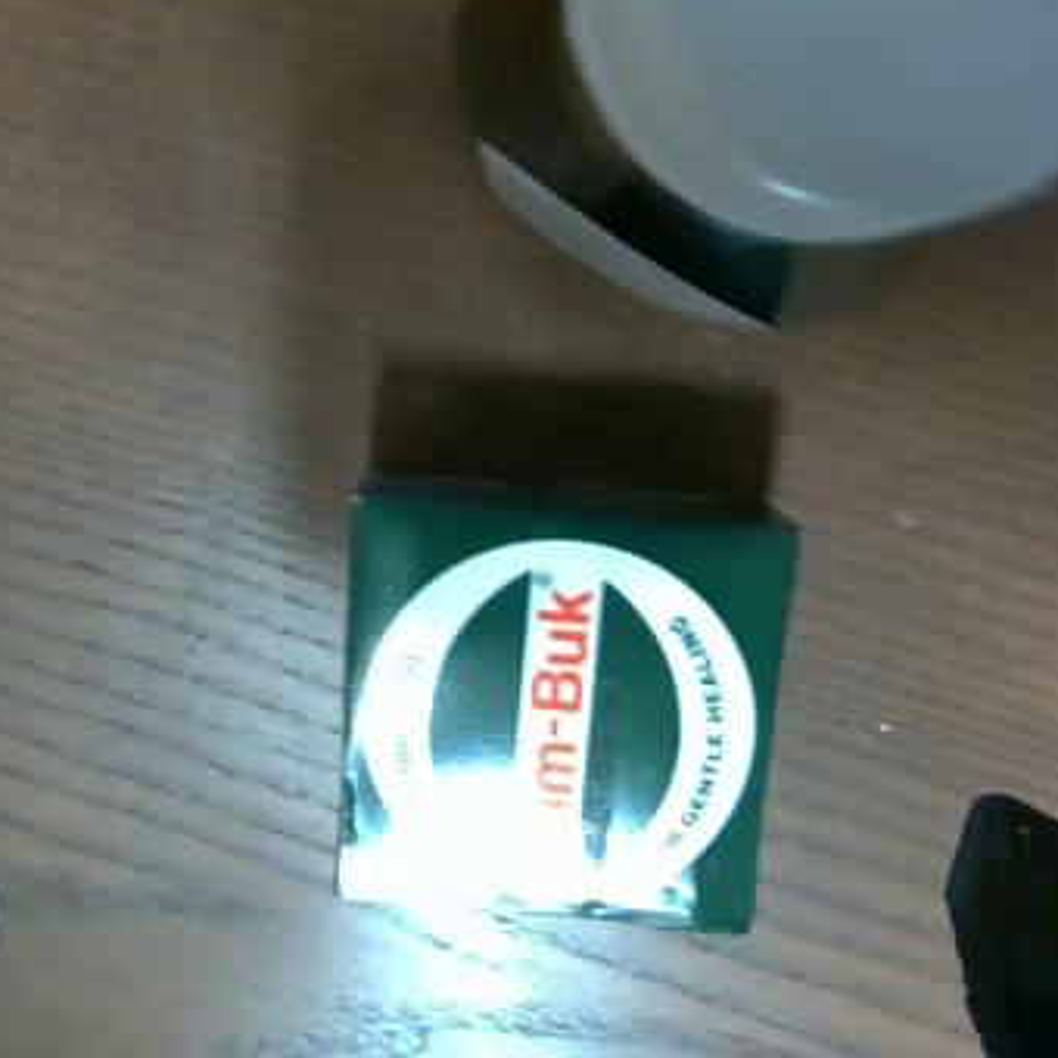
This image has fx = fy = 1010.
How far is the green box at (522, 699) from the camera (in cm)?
14.0
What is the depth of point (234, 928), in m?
0.18
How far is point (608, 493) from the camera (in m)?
0.16
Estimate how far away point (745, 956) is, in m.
0.18
